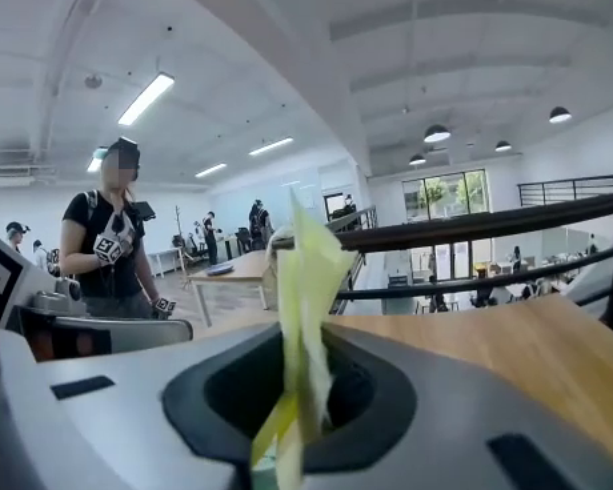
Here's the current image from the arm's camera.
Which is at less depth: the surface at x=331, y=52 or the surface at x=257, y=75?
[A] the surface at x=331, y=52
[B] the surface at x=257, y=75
A
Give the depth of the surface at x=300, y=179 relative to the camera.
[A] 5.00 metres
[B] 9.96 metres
A
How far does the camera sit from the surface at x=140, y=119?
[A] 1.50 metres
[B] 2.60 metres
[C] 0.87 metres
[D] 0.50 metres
B
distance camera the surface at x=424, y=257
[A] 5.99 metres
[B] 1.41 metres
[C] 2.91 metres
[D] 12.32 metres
A
